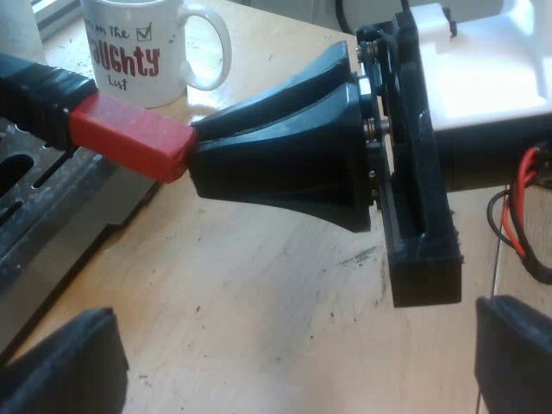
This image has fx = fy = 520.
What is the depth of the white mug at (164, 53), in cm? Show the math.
Real size ≈ 11.5 cm
Endpoints: (90, 53), (230, 53)
Apparent size = 230 - 90 = 140 px
Depth = focal length × real size / apparent size = 520 × 11.5 / 140 = 42.7 cm
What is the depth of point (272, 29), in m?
0.581
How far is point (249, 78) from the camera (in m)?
0.513
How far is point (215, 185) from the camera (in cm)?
20.3
